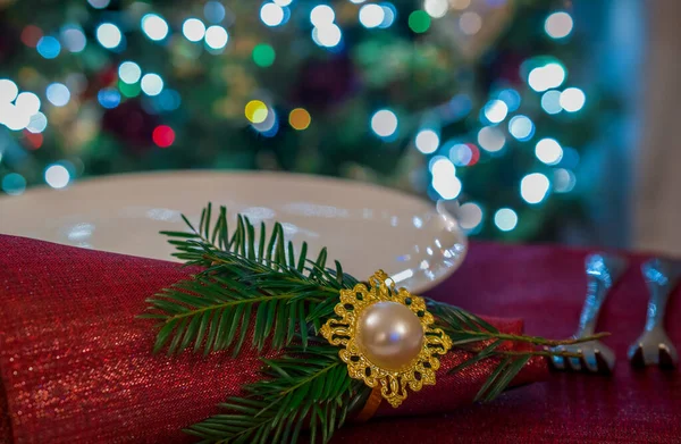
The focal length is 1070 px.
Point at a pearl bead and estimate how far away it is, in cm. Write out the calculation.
Pixel: (389, 335)
Endpoints: (369, 306), (410, 362)
Size in pixels = √((410 − 369)² + (362 − 306)²) = 69 px
True size ≈ 2.2 cm
Depth = focal length × true size / size in pixels = 1070 × 2.2 / 69 = 34.1 cm
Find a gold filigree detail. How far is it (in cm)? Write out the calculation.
Pixel: (358, 357)
Endpoints: (342, 290), (425, 384)
Size in pixels = √((425 − 342)² + (384 − 290)²) = 125 px
True size ≈ 4.0 cm
Depth = focal length × true size / size in pixels = 1070 × 4.0 / 125 = 34.2 cm
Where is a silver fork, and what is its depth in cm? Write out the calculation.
Pixel: (589, 317)
Endpoints: (581, 370), (607, 254)
Size in pixels = √((607 − 581)² + (370 − 254)²) = 119 px
True size ≈ 5.0 cm
Depth = focal length × true size / size in pixels = 1070 × 5.0 / 119 = 45.0 cm
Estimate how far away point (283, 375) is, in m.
0.335
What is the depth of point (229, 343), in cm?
33.5
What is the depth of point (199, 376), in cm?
33.6
